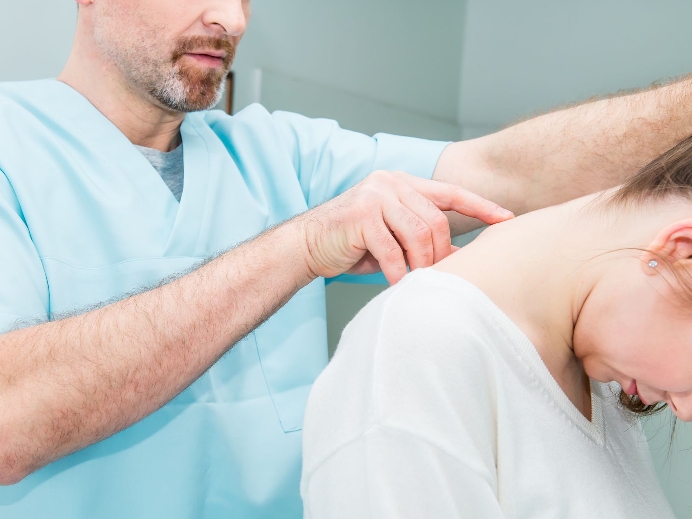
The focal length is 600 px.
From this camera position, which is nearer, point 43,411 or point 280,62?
point 43,411

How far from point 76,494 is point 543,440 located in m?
0.51

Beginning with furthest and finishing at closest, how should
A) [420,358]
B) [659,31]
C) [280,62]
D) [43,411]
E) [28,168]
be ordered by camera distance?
[659,31] > [280,62] > [28,168] > [43,411] > [420,358]

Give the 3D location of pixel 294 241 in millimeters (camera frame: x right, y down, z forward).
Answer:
(-61, -21, 709)

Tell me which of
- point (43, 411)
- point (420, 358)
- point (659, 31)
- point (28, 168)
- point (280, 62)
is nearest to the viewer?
point (420, 358)

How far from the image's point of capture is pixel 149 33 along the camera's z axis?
83 centimetres

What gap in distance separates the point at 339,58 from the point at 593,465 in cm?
120

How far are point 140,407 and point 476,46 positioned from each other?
5.67ft

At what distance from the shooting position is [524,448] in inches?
20.4

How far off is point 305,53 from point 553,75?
34.4 inches

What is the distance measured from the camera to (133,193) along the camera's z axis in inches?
31.2

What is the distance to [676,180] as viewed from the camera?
500 mm

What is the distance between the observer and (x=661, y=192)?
0.50 metres

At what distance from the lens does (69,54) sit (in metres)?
1.02

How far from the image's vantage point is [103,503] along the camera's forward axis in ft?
2.32

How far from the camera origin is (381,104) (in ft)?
5.58

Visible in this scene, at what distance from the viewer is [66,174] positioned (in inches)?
30.3

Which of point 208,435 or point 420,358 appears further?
point 208,435

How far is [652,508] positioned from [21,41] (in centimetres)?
108

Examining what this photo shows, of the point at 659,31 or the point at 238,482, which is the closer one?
the point at 238,482

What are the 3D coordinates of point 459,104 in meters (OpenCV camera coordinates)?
(0.39, -0.53, 2.06)

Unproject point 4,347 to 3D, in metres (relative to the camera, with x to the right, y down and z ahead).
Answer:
(-0.34, 0.09, 0.60)

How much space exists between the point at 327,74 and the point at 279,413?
3.09 feet
